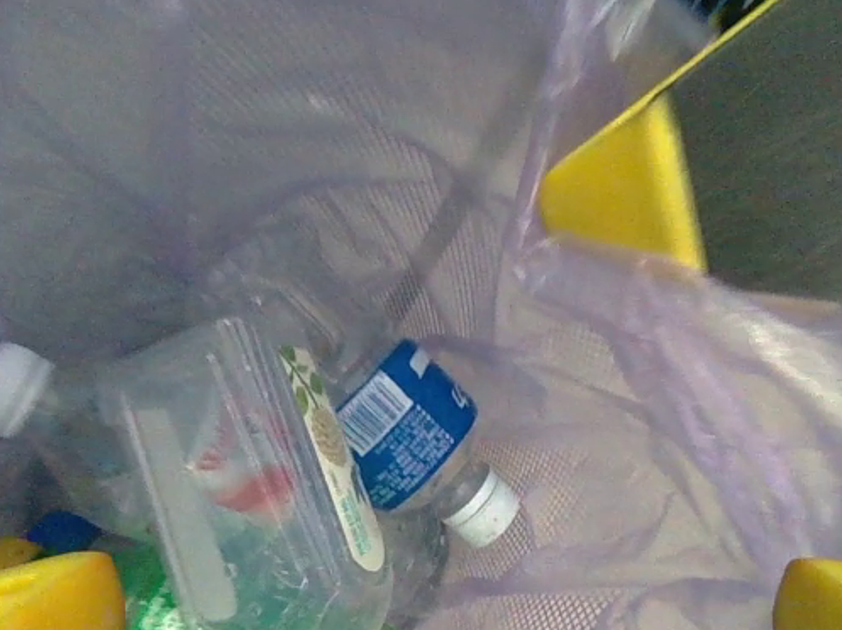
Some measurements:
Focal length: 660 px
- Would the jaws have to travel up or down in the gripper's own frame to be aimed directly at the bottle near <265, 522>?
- down
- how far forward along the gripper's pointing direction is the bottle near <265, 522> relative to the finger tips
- 9.5 centimeters
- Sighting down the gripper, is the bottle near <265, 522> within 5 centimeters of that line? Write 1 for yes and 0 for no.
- 0
